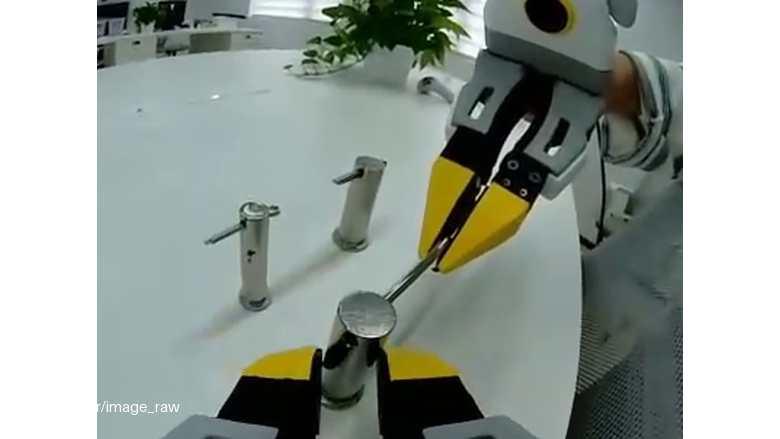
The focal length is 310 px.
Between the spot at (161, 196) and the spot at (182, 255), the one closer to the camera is the spot at (182, 255).
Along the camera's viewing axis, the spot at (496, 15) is 13 cm out.
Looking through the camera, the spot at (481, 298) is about 21 cm away.
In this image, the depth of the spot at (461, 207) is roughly 14 cm.
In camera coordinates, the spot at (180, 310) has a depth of 13 cm.
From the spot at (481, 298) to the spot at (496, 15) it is 18 cm.
